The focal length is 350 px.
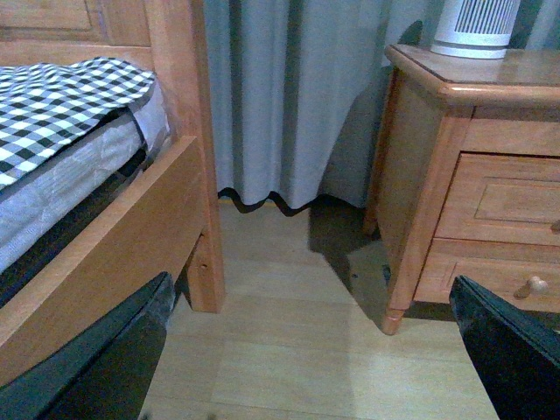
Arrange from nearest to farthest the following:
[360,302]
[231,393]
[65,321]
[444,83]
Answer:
[65,321]
[444,83]
[231,393]
[360,302]

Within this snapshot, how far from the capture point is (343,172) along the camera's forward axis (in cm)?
95.6

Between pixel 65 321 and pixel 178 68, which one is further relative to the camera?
pixel 178 68

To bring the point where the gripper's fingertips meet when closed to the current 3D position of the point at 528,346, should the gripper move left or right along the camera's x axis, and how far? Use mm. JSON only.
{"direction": "right", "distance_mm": 44}

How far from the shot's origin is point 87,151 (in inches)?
12.48

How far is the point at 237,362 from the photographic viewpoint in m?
0.630

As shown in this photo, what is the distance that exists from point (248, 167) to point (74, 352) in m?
0.880

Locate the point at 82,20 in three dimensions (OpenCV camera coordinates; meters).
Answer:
(-0.253, -0.250, 0.444)

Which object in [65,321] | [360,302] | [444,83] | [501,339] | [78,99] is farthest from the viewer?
[360,302]

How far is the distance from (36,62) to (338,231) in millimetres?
722

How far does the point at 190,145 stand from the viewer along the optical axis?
1.604 feet

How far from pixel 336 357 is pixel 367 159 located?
1.646 feet

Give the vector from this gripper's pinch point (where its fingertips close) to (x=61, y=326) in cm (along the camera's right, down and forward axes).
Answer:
(-16.8, 6.0, 15.1)

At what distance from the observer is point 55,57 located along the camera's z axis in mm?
468

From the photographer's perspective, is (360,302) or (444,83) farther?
(360,302)

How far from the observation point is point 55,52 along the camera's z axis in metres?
0.464

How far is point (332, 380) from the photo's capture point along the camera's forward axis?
0.604 m

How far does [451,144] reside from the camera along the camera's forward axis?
457mm

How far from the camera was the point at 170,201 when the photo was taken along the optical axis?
1.431ft

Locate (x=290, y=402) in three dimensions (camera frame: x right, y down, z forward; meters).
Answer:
(0.019, 0.308, 0.572)

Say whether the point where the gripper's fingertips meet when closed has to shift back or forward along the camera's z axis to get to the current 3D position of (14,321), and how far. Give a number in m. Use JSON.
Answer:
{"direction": "forward", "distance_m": 0.117}

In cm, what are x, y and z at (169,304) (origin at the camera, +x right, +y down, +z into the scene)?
(-3.2, 2.6, 10.0)

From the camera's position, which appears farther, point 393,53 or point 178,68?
point 393,53

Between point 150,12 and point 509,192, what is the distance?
1.757 feet

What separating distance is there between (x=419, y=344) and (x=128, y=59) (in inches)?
26.70

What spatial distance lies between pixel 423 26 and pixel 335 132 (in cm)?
29.9

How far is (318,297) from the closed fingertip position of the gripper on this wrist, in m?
0.680
